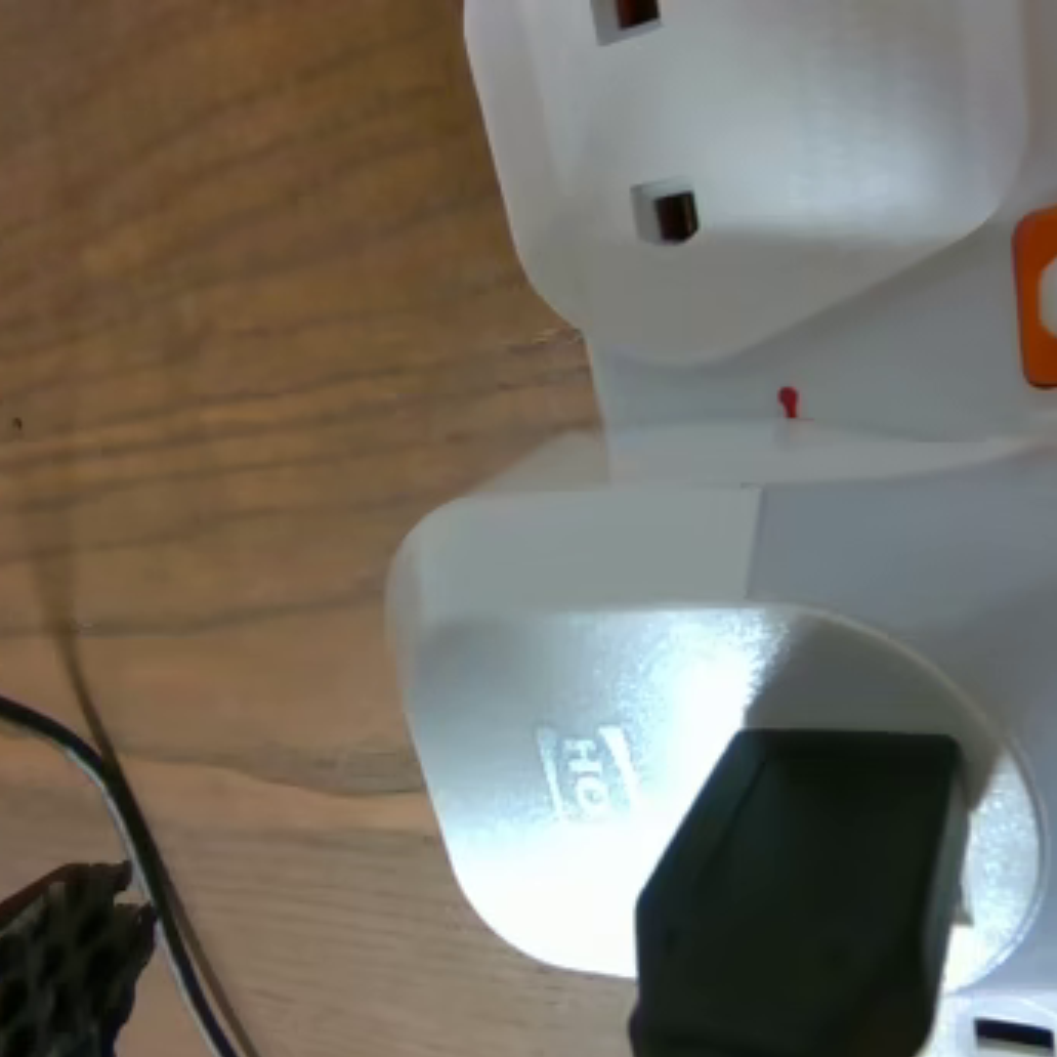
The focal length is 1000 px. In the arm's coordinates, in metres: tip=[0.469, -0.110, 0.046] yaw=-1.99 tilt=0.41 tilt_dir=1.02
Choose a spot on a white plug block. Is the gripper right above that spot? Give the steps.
White plug block: pixel (754, 149)
Where the gripper would land: (581, 913)
Gap right in the picture ≈ 0.006 m
Gap up in the picture ≈ 0.068 m
Picture right, in the arm's axes = (cos(yaw), sin(yaw)) = (cos(-1.99), sin(-1.99)) = (-0.407, -0.913)
Picture up, in the arm's axes = (-sin(yaw), cos(yaw)) = (0.913, -0.407)
Move = gap right · picture right + gap up · picture up = 0.006 · (-0.407, -0.913) + 0.068 · (0.913, -0.407) = (0.060, -0.033) m
Goal = tip + move = (0.469, -0.110) + (0.060, -0.033) = (0.529, -0.143) m
Length of the move = √(0.060² + (-0.033)²) = 0.068 m
Lined up (within 0.02 m)? 0.068 ≥ 0.02, so no
